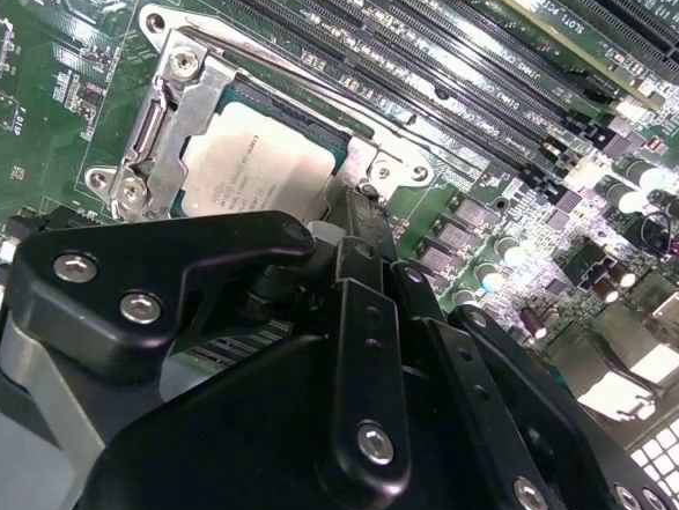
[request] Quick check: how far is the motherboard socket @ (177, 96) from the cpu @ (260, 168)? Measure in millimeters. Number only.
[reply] 34
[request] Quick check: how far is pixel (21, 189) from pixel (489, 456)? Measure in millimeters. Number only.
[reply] 169
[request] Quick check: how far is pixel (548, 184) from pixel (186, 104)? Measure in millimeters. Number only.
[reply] 116
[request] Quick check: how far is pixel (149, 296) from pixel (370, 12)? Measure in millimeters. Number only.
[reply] 106
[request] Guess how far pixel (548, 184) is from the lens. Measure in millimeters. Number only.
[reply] 145
